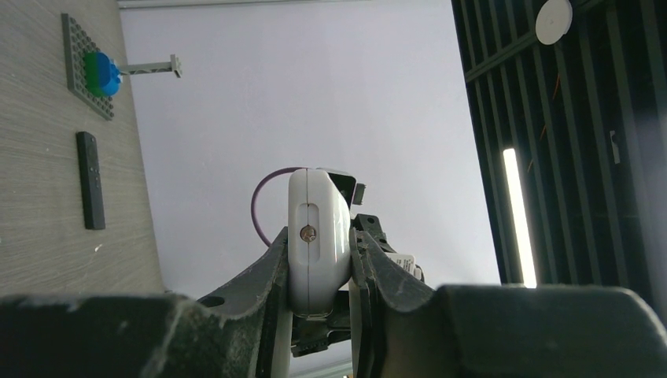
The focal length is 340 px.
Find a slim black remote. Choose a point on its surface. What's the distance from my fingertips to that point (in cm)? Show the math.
Where the fingertips would meet: at (326, 232), depth: about 14.9 cm
Slim black remote: at (86, 145), depth: about 51.2 cm
Forward = object depth - fingertip depth = 51.2 - 14.9 = 36.3 cm
Right of the fingertips: about -37.2 cm
Down from the fingertips: about -8.6 cm
Distance = sqrt(forward^2 + right^2 + down^2) = sqrt(36.3^2 + (-37.2)^2 + (-8.6)^2) = 52.7 cm
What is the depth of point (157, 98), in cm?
84.0
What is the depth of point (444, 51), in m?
1.03
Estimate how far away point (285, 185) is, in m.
0.91
